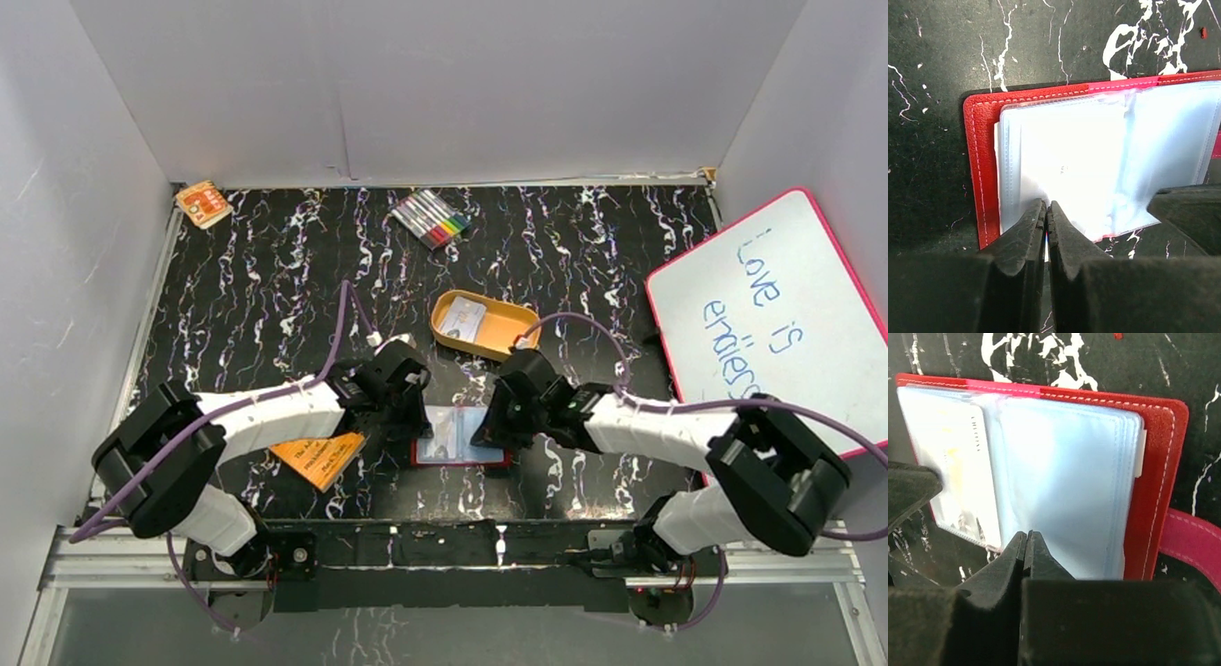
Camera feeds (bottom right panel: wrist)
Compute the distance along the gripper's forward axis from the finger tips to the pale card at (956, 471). 4.0 centimeters
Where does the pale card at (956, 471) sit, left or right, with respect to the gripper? Left
